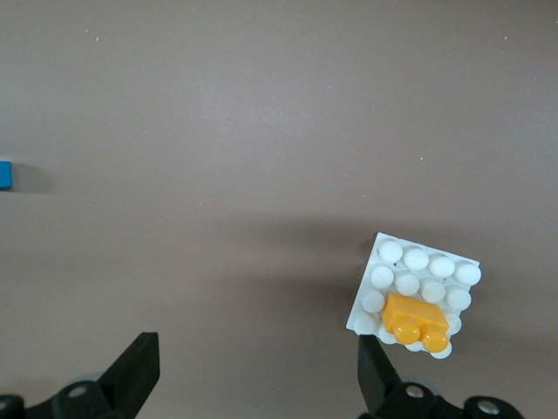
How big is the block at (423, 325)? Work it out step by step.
Actual size ≈ 7.2 cm
Opposite edges: (381, 313), (446, 333)
Size in the image = √((446 - 381)² + (333 - 313)²) = 68 px
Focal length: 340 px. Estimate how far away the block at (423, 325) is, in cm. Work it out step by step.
Distance from the camera = focal length × actual size / size in the image = 340 × 7.2 / 68 = 36.0 cm
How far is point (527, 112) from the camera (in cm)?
38.0
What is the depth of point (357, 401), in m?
0.443
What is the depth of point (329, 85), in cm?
38.6
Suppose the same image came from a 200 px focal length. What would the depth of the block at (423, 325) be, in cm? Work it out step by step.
Distance from the camera = focal length × actual size / size in the image = 200 × 7.2 / 68 = 21.2 cm
